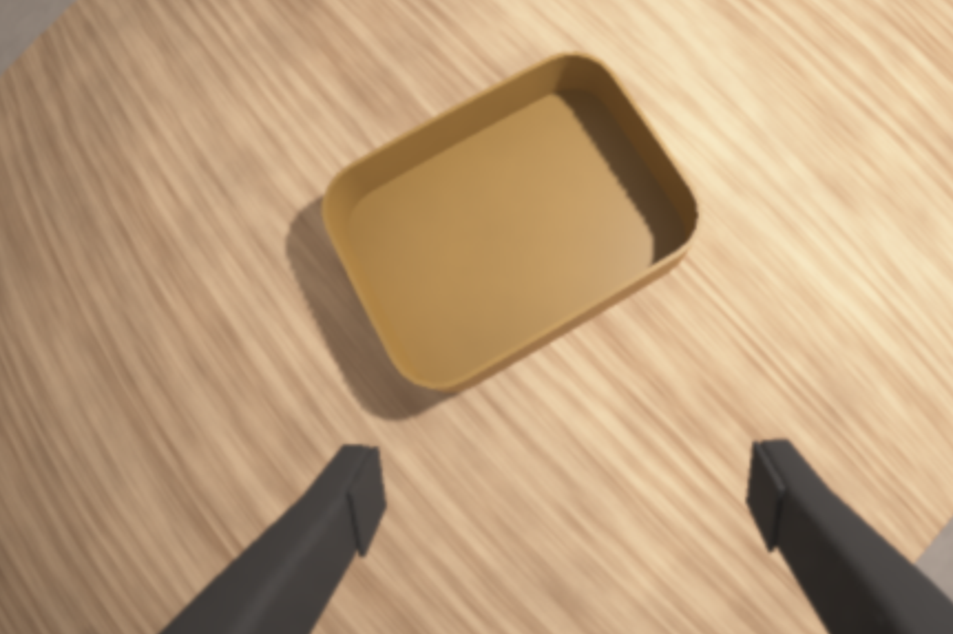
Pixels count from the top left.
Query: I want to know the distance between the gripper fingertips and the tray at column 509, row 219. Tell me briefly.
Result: Straight-line range from the fingertips to the tray: 27.4 centimetres.
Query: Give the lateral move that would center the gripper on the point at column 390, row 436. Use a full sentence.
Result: In the left-right direction, the point at column 390, row 436 is displaced from the claw by 10.3 centimetres to the left.
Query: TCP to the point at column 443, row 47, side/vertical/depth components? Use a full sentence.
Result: Along the gripper's own axes, the point at column 443, row 47 is offset from the fingertips by 8.3 centimetres to the left, 13.4 centimetres up and 33.0 centimetres forward.
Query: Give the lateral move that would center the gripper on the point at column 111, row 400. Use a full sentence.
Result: The horizontal offset in the image from the tool tip to the point at column 111, row 400 is 31.1 centimetres to the left.
